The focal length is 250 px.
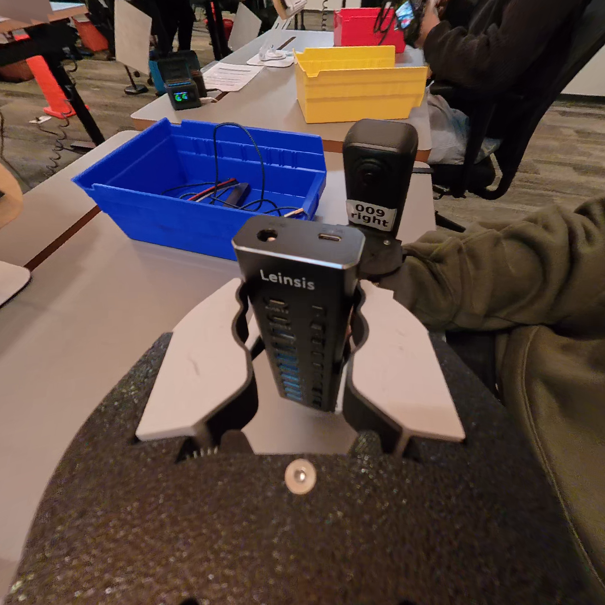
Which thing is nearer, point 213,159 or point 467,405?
point 467,405

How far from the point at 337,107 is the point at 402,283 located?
2.035ft

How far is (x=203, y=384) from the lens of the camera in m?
0.071

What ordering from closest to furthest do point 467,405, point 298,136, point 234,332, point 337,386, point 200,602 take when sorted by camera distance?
point 200,602, point 467,405, point 234,332, point 337,386, point 298,136

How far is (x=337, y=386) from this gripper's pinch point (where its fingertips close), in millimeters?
75

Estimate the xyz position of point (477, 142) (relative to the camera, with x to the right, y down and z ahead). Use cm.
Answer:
(57.3, -52.2, 82.9)

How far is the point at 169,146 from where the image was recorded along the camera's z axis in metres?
0.455

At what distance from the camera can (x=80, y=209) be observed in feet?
1.500

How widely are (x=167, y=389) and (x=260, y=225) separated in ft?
0.233

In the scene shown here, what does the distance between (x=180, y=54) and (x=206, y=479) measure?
974mm

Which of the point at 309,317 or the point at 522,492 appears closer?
the point at 522,492

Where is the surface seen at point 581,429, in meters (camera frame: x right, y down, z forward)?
(0.225, 0.102, 0.205)

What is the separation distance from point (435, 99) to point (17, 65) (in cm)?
483.7

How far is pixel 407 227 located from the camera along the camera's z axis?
42.8 cm

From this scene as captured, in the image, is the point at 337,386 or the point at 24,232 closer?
the point at 337,386

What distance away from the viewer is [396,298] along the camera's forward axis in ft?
0.593

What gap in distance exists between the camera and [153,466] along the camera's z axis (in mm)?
54

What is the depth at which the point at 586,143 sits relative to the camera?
2.191m

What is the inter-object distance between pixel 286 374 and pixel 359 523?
12.9cm

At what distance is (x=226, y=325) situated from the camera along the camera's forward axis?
93 mm

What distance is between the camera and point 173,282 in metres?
0.360

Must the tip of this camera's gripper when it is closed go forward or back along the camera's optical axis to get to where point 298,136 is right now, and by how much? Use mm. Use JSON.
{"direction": "forward", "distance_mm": 259}

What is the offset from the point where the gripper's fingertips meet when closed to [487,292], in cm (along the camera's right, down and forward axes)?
(20.3, 0.0, 13.4)

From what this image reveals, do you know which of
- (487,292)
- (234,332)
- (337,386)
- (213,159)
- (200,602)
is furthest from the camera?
(213,159)

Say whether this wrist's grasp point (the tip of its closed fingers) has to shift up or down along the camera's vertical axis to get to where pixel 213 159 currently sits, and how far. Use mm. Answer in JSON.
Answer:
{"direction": "up", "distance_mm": 252}

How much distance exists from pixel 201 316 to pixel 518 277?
32.0 centimetres

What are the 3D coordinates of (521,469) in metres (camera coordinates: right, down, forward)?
(0.046, 0.035, 0.054)
